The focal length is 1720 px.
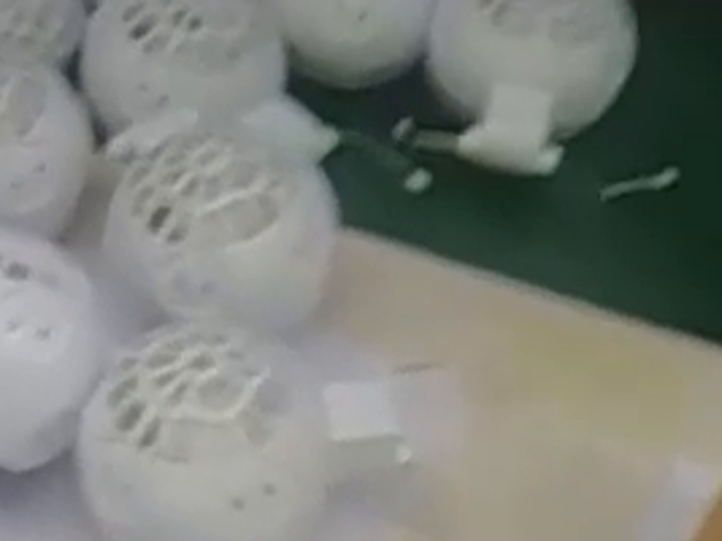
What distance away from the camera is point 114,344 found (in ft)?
1.48

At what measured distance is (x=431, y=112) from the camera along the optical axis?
55.2cm

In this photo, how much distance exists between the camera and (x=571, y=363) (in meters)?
0.48

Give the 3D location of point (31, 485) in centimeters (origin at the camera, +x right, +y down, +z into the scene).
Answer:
(-8.5, 5.5, 44.0)

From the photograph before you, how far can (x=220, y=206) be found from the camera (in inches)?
17.92

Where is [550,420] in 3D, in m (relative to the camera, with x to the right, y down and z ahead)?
(0.050, 0.040, 0.463)

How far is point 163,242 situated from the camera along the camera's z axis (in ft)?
1.52

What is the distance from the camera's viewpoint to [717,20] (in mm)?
639

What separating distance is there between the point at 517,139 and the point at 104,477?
0.618 ft

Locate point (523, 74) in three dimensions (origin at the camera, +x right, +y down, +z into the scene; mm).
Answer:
(50, -61, 538)

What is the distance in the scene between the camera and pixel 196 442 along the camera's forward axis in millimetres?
406

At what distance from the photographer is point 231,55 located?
530 millimetres

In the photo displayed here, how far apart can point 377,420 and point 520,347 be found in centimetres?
6.3

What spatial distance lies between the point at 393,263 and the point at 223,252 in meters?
0.08

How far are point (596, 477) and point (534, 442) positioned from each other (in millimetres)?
19

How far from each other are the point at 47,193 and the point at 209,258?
0.224 ft

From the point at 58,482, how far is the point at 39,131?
10.5cm

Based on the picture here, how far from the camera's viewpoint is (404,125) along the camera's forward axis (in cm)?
55.9
